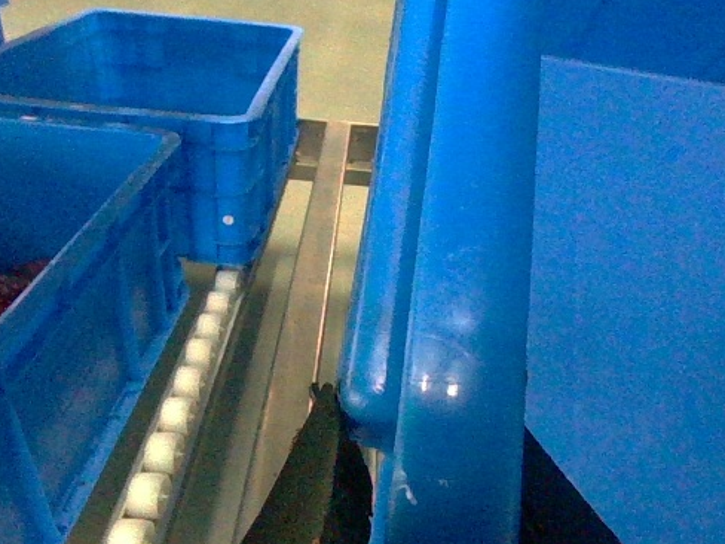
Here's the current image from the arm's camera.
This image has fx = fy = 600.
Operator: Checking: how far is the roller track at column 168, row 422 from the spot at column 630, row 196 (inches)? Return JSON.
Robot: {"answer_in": 14.2}
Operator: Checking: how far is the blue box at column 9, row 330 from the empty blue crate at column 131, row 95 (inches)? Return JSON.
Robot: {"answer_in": 27.7}
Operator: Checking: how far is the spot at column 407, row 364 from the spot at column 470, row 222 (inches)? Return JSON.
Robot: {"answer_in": 0.8}
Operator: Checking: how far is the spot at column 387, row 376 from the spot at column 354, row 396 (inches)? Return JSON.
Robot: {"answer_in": 0.2}
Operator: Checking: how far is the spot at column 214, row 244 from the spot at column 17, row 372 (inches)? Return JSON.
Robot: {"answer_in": 12.1}
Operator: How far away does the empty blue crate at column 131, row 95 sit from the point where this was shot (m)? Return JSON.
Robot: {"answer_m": 0.900}
